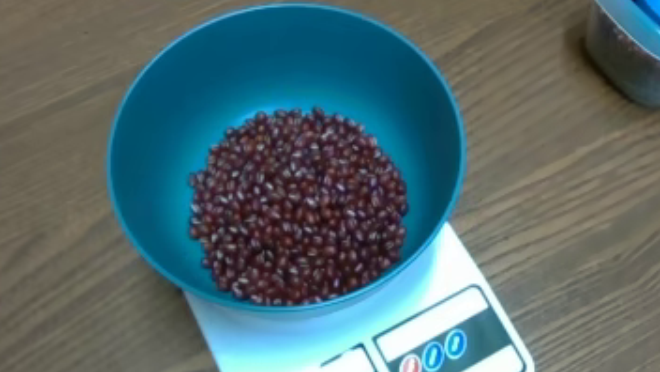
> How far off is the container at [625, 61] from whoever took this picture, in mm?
Roughly 397 millimetres
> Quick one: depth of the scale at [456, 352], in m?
Roughly 0.32 metres
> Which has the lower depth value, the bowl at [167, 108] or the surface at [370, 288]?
The surface at [370, 288]
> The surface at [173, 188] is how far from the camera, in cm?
Roughly 34 centimetres
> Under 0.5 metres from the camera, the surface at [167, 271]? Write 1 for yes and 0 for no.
1
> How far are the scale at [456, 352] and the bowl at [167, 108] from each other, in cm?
Roughly 20 centimetres
